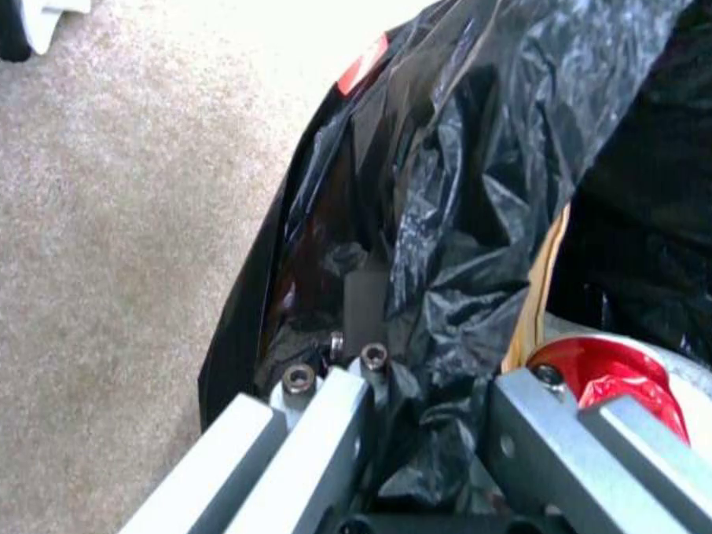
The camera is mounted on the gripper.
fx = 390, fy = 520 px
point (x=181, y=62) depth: 439 mm.
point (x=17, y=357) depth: 295 mm.
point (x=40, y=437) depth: 287 mm.
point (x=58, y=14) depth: 369 mm.
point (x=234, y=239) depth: 407 mm.
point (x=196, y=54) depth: 453 mm.
